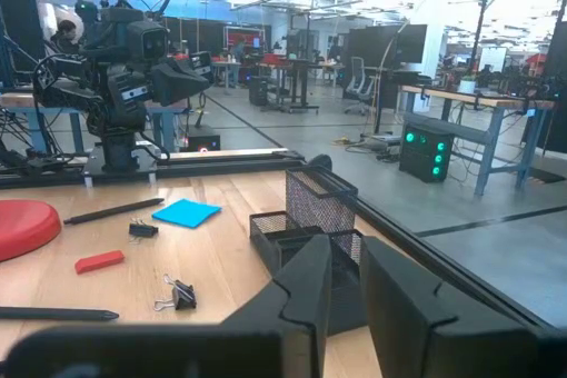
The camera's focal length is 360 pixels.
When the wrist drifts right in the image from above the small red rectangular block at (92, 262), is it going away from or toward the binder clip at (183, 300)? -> toward
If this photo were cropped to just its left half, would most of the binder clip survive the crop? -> yes
